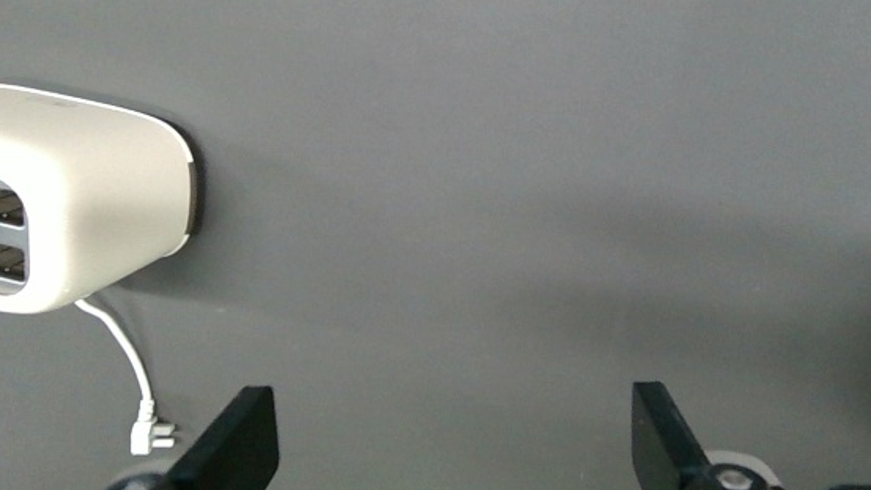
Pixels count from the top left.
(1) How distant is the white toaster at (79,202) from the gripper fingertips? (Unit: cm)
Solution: roughly 39.0 cm
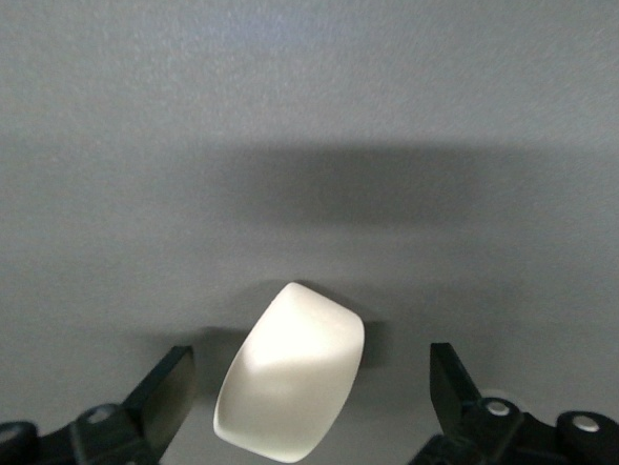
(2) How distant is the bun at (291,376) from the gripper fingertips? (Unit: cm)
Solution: roughly 2.8 cm
